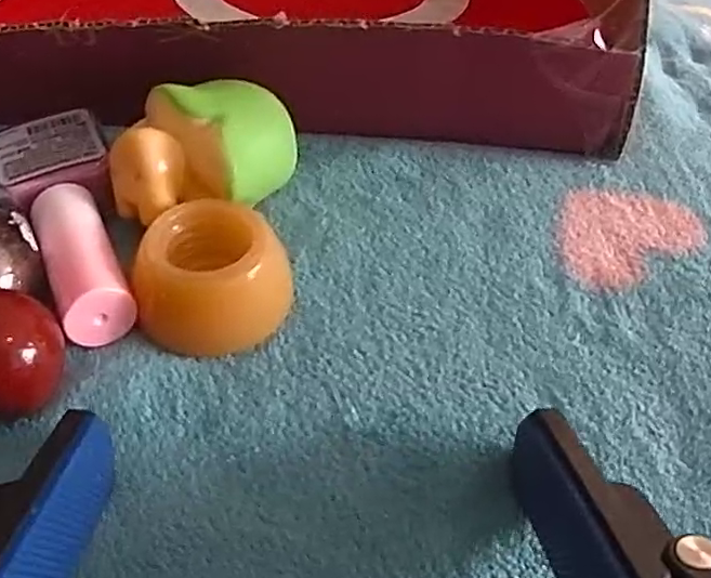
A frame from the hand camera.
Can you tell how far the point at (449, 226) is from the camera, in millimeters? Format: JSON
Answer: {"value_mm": 172}
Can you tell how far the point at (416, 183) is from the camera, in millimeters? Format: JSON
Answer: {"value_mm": 184}
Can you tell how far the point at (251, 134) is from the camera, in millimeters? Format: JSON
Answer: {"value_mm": 152}
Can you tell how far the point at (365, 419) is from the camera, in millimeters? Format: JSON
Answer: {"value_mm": 129}
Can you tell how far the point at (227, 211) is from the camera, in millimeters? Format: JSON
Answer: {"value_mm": 144}
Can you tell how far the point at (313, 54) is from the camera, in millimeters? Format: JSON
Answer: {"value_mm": 170}
